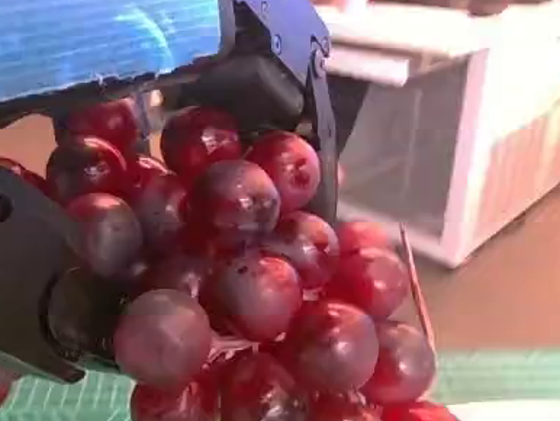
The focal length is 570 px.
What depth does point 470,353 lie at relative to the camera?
388 millimetres

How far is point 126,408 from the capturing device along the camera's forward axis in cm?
33.3

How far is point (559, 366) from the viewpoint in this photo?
1.238 ft

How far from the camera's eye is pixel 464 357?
0.385m
